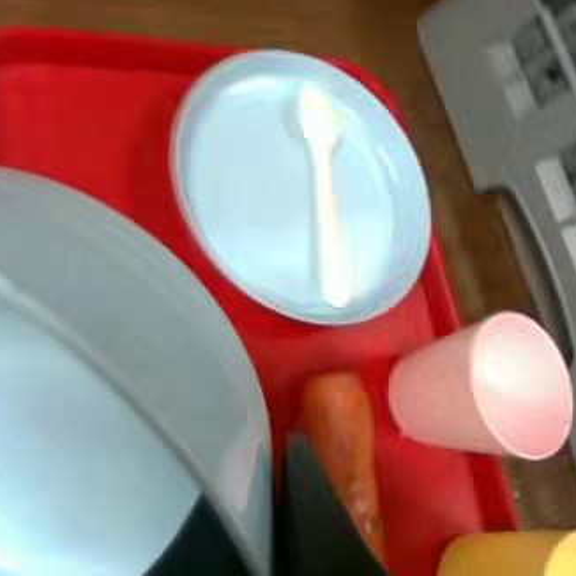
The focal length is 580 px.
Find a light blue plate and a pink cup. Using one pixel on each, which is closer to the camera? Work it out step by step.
Light blue plate: at (242, 161), depth ≈ 36.0 cm
Pink cup: at (481, 393), depth ≈ 28.7 cm
Compare the depths: 28.7 < 36.0
Answer: pink cup
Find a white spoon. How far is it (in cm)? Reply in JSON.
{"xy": [320, 122], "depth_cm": 39.3}
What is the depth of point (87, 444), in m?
0.13
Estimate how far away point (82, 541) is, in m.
0.13
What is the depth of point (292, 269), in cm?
35.3
